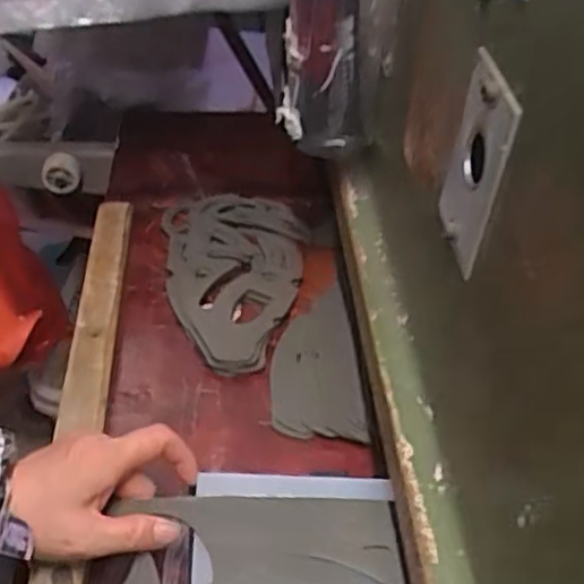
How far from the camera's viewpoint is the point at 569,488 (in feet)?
0.94

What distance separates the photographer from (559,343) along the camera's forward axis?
29.0 cm

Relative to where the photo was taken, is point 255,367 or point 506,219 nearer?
point 506,219

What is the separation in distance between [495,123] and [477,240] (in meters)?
0.06

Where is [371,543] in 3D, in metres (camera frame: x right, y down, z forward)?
(0.044, 0.143, 0.444)

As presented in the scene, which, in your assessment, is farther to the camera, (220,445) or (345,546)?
(220,445)

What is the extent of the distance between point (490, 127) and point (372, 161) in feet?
0.74

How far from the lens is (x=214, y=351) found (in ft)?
1.97

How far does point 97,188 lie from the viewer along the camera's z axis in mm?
868

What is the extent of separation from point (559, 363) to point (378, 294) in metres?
0.23

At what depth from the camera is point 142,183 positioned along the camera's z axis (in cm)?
77.5

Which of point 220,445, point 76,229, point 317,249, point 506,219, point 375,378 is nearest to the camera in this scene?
point 506,219

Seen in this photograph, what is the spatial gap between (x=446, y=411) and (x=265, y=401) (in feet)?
0.61

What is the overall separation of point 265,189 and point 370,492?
386 mm

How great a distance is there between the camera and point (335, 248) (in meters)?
0.71

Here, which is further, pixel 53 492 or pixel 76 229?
pixel 76 229

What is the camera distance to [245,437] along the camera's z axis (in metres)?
0.56

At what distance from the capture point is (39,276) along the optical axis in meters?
1.08

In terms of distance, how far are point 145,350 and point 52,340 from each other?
52.1cm

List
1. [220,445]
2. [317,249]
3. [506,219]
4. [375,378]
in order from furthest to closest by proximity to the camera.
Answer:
[317,249] → [220,445] → [375,378] → [506,219]

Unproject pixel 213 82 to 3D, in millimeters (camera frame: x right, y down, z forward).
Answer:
(-102, -268, 997)

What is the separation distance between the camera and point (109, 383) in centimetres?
55.7

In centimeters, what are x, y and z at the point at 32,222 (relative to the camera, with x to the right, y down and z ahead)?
(-35.5, -9.5, 103.0)
